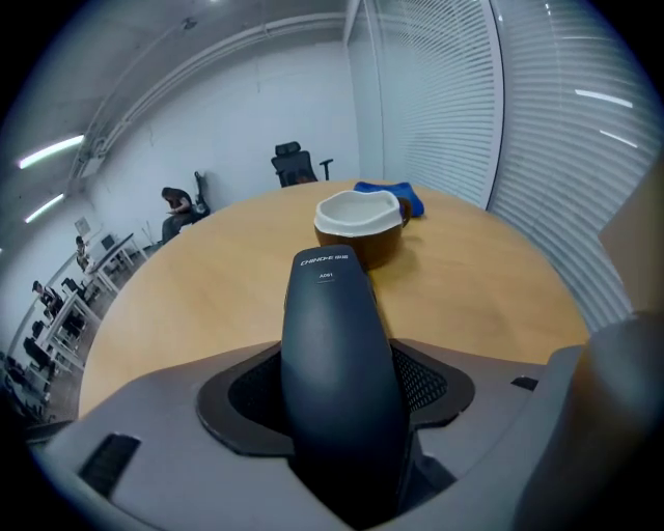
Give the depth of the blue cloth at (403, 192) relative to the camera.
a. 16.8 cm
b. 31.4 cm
b. 31.4 cm
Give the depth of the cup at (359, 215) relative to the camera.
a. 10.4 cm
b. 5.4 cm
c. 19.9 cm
c. 19.9 cm
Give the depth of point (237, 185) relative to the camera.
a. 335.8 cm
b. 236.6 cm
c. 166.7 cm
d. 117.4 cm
b. 236.6 cm
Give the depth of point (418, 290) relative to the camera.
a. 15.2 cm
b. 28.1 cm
a. 15.2 cm
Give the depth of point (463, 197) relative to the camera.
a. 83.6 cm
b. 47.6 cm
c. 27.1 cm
b. 47.6 cm
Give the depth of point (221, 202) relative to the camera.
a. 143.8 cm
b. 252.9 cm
b. 252.9 cm
